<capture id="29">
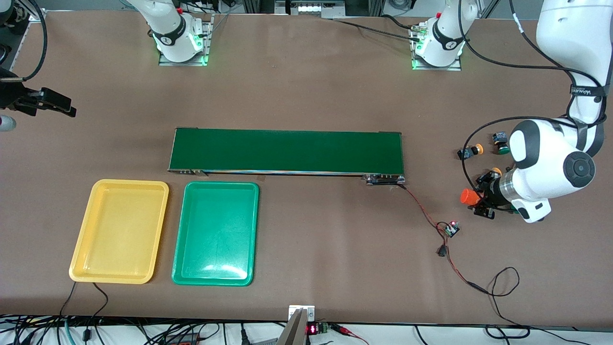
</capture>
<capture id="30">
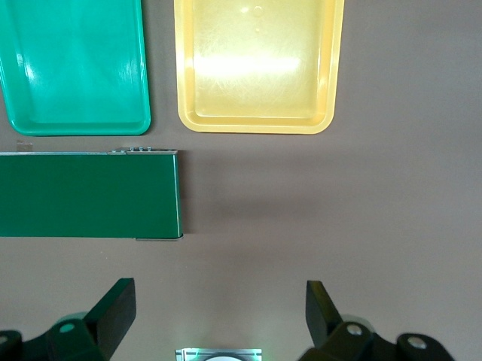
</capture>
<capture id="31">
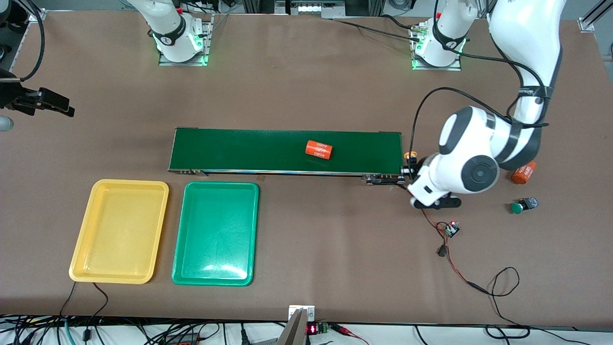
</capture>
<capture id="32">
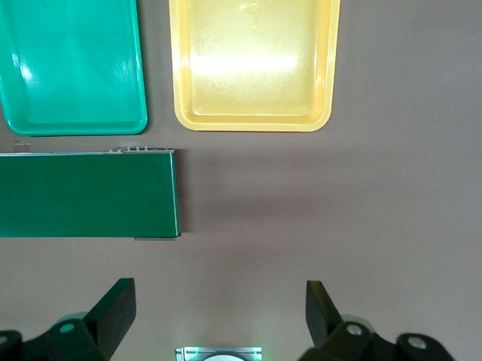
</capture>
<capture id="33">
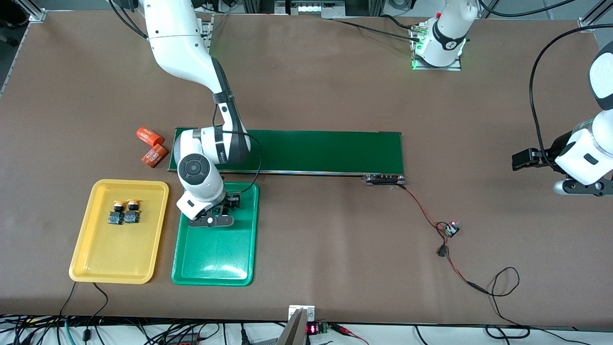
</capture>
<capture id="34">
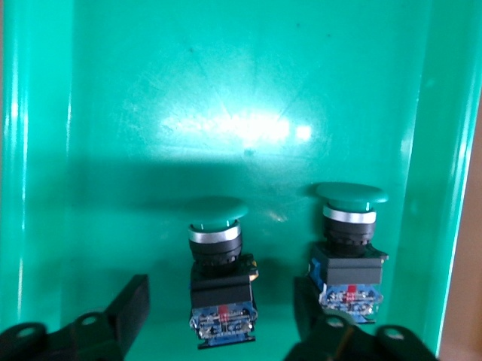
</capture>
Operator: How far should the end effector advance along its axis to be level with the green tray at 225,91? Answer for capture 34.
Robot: Roughly 25 millimetres.
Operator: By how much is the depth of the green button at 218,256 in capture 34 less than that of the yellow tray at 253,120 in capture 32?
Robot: 355 millimetres.
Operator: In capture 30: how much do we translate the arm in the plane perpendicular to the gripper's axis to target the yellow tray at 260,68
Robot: 44 millimetres right, then 215 millimetres up.
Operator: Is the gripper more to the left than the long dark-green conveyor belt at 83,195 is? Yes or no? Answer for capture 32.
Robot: No.
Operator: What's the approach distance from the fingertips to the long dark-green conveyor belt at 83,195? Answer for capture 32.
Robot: Roughly 338 millimetres.
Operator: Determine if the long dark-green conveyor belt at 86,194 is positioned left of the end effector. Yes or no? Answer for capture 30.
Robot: Yes.
